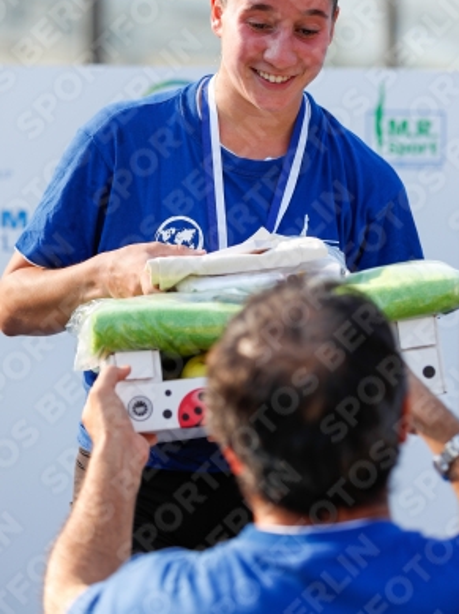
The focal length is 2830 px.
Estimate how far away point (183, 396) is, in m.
2.975
